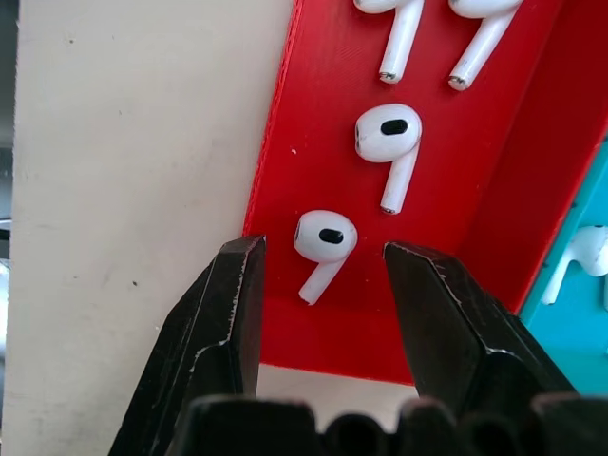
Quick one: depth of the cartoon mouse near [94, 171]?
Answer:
No cartoon mouse in view
Point to any earbuds.
Answer:
[325, 240]
Give a pixel on a red tray, and its distance along the optical axis in m.
Answer:
[513, 123], 0.110 meters
Looking at this photo, what's the depth of the spot at pixel [201, 84]?
Answer:
About 0.102 meters
